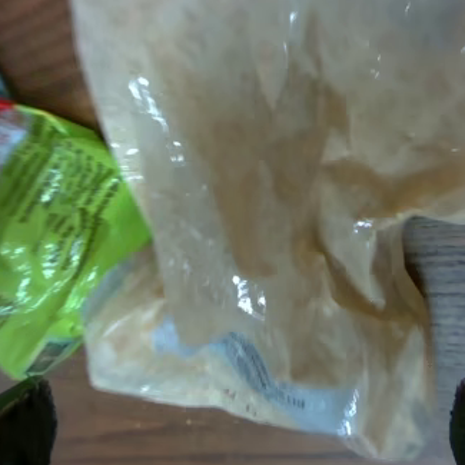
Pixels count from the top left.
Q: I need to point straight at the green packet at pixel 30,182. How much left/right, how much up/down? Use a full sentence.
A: Getting the TCP in line with the green packet at pixel 30,182 takes 80 millimetres left and 18 millimetres up.
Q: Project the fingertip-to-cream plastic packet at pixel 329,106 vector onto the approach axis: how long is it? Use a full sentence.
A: Along the gripper's pointing direction, the cream plastic packet at pixel 329,106 lies ahead of the fingertips by 52 millimetres.
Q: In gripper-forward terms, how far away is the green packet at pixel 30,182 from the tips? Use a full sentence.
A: The green packet at pixel 30,182 lies ahead of the gripper tips, along the gripper axis, by 87 millimetres.
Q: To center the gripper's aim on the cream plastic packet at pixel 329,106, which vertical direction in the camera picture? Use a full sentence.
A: In the wrist camera frame, the gripper points at the cream plastic packet at pixel 329,106 by going up.
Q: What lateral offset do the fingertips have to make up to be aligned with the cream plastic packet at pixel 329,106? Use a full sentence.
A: The left/right gap between the gripper fingers and the cream plastic packet at pixel 329,106 measures 20 millimetres right.
